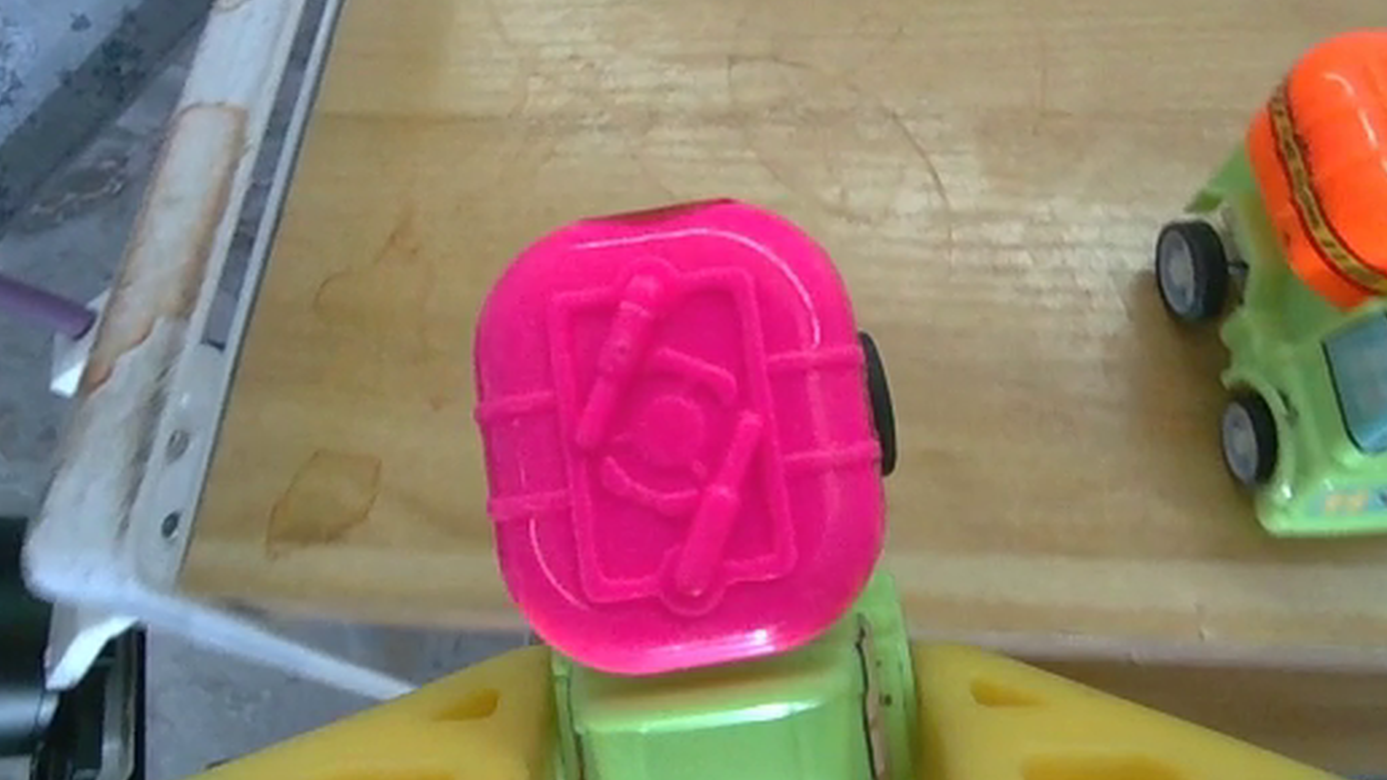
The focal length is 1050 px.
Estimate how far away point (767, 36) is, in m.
0.163
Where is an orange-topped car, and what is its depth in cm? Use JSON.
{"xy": [1382, 219], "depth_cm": 10.4}
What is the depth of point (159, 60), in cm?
61.9
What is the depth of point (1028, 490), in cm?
12.8
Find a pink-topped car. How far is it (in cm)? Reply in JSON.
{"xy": [684, 402], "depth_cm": 6.7}
